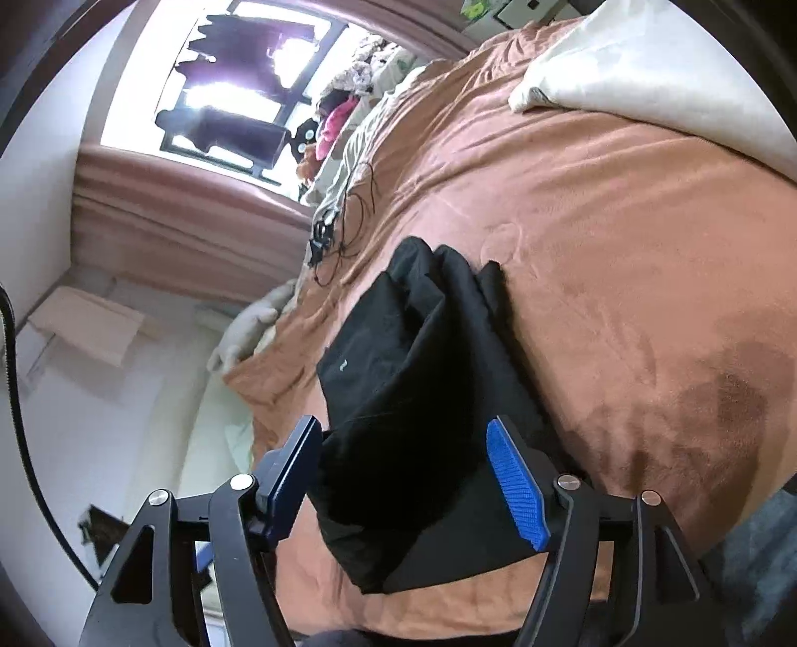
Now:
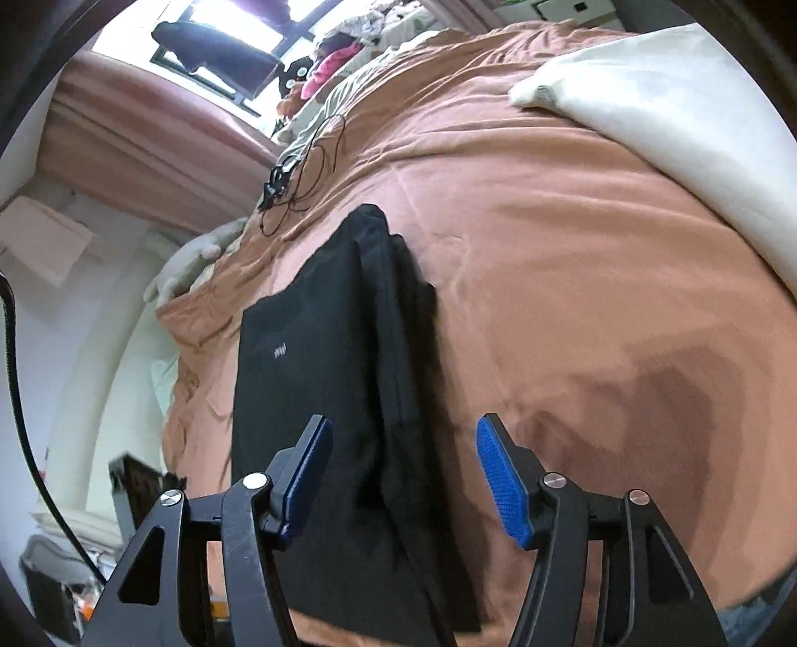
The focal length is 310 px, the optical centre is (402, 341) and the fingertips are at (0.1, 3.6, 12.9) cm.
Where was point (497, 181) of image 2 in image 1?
[526, 172]
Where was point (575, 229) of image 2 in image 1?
[598, 183]
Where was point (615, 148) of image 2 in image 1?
[601, 116]
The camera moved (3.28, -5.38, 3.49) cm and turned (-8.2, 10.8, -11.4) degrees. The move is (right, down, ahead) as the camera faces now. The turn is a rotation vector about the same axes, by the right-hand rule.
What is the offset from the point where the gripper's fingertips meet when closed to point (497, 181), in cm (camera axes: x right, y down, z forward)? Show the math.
In image 1: (526, 172)
Lens distortion: too large to triangulate
Estimated depth: about 23.2 cm
Right of the camera: about 8.2 cm
Down from the camera: about -13.7 cm
Offset = (right, down, depth) - fingertips = (8.2, -13.7, 23.2) - (0.1, 3.6, 12.9) = (8.1, -17.3, 10.3) cm
Between the fingers? no
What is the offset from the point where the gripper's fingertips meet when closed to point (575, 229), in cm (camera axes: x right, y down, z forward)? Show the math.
In image 1: (598, 183)
Lens distortion: too large to triangulate
Estimated depth: about 16.2 cm
Right of the camera: about 10.8 cm
Down from the camera: about -7.0 cm
Offset = (right, down, depth) - fingertips = (10.8, -7.0, 16.2) - (0.1, 3.6, 12.9) = (10.7, -10.6, 3.3) cm
Between the fingers? no
